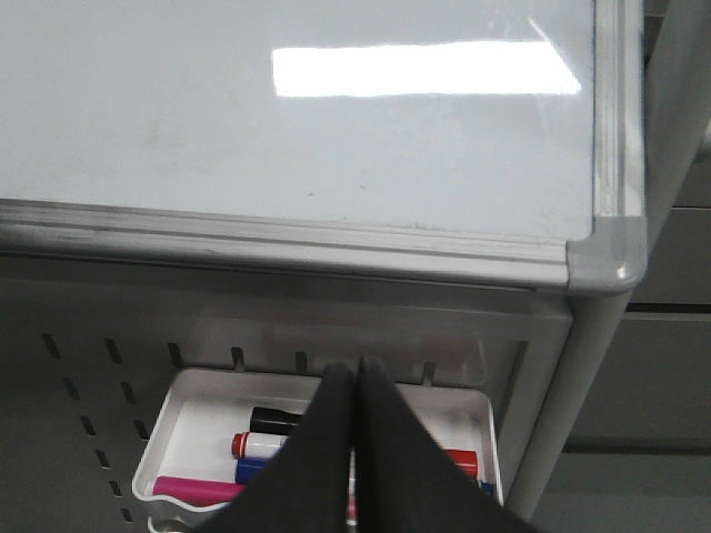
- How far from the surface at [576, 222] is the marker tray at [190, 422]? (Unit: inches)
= 10.1
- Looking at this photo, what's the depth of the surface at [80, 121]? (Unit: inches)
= 9.5
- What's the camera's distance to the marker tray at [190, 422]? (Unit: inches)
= 13.4
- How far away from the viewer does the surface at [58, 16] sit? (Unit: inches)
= 9.9
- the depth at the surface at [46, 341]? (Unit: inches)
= 13.7
